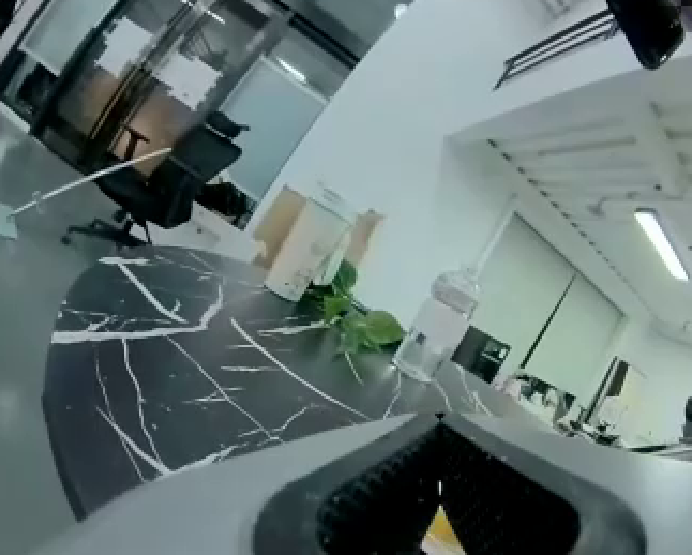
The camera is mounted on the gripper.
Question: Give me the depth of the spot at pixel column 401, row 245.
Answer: 3314 mm.

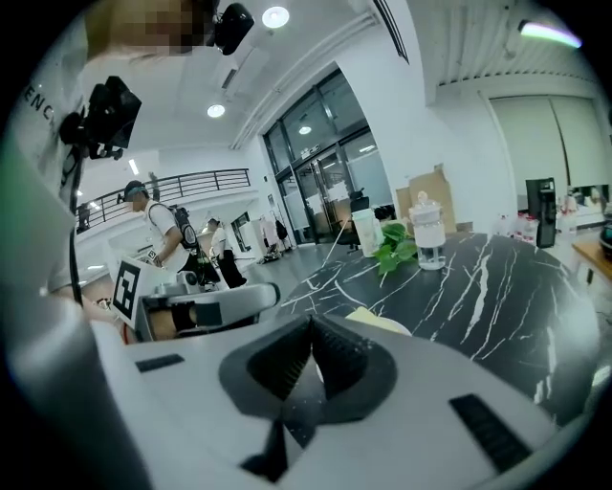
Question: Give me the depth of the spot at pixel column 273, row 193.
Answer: 4518 mm.

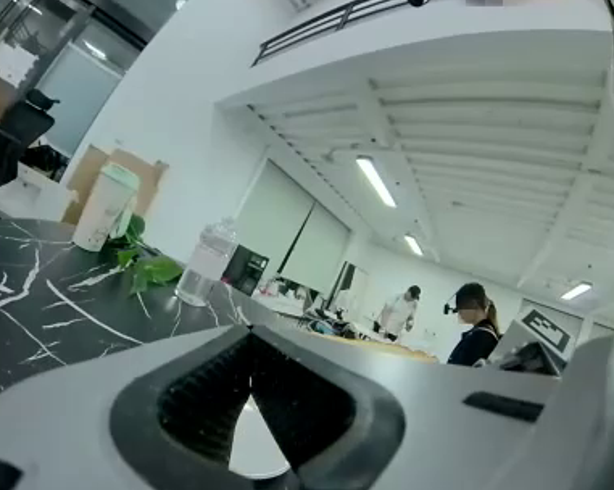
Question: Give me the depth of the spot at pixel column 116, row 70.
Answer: 1931 mm.

